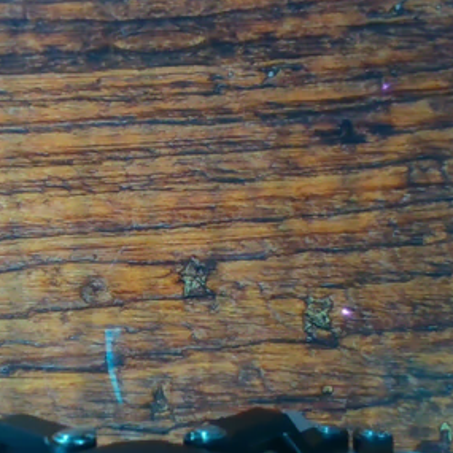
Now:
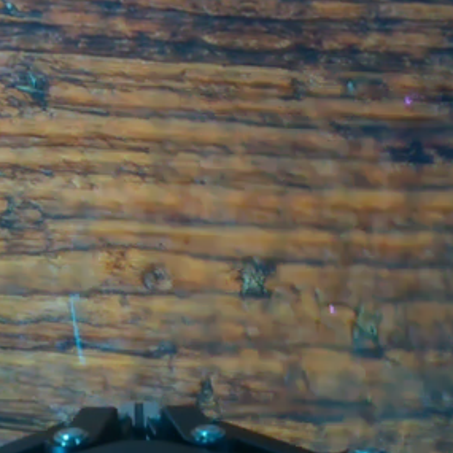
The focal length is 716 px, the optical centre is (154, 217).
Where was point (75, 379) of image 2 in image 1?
[22, 403]
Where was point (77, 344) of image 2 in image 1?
[20, 367]
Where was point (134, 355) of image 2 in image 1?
[80, 371]
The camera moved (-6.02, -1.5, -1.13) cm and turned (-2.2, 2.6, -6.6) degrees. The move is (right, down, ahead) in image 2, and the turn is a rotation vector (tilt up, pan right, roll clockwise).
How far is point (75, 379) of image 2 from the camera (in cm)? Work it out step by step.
In image 1: (22, 403)
Lens distortion: small
With the camera's turn undone = (22, 403) rotated by (2.2, -2.6, 6.6) degrees = (-30, 357)
Shift in x = -30 - 75 = -105 px
Pixels from centre = -30 - 154 = -184 px
Depth = (focal length · move right - pixels from centre · move ahead) / shift = (716 · (-6.02) - (-184) · (-1.13)) / (-105) = (-4310.32 - 207.92) / (-105) = -4518.24 / (-105) = 43.0 cm
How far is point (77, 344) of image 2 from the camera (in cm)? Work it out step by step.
In image 1: (20, 367)
Lens distortion: small
With the camera's turn undone = (20, 367) rotated by (2.2, -2.6, 6.6) degrees = (-28, 322)
Shift in x = -28 - 77 = -105 px
Pixels from centre = -28 - 154 = -182 px
Depth = (focal length · move right - pixels from centre · move ahead) / shift = (716 · (-6.02) - (-182) · (-1.13)) / (-105) = (-4310.32 - 205.66) / (-105) = -4515.98 / (-105) = 43.0 cm
